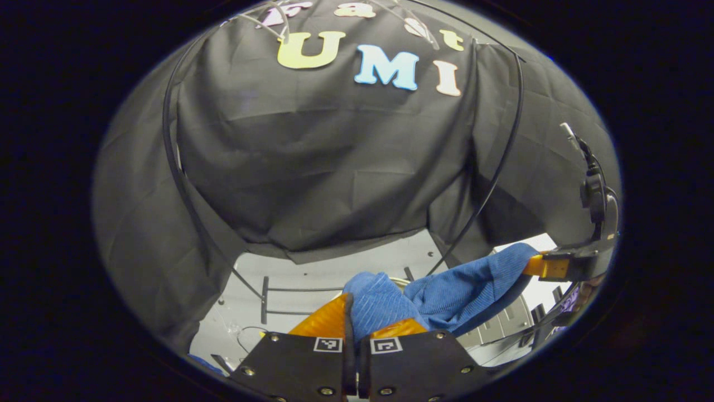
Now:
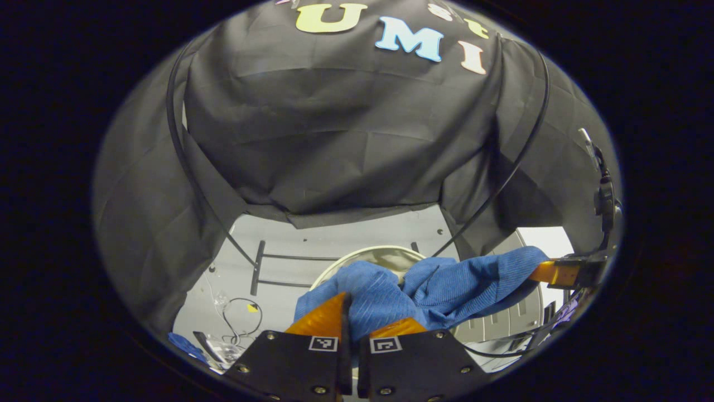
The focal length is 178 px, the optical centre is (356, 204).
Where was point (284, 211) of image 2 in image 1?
[283, 249]
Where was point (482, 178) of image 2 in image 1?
[465, 199]
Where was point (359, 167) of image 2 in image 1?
[349, 205]
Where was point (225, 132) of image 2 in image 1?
[221, 175]
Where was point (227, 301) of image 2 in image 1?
[240, 329]
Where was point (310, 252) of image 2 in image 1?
[312, 284]
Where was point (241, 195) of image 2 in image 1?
[240, 235]
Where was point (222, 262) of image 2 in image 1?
[231, 296]
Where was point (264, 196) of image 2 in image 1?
[262, 235]
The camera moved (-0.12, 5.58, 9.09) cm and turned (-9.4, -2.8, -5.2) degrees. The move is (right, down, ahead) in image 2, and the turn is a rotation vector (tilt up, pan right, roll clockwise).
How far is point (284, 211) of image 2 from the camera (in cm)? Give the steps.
Match in image 1: (283, 249)
Lens distortion: too large to triangulate
Depth by eye ≈ 106.5 cm
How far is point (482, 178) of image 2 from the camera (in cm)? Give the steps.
Match in image 1: (465, 199)
Lens distortion: too large to triangulate
Depth by eye ≈ 111.1 cm
